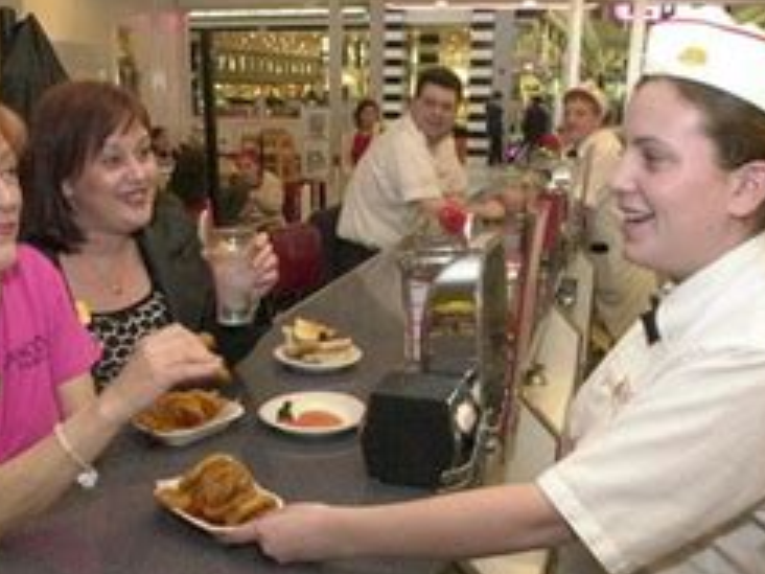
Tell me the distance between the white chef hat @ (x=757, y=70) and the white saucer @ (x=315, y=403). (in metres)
0.87m.
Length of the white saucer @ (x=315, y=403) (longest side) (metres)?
0.18m.
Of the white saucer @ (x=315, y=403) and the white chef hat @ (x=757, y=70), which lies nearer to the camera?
The white chef hat.
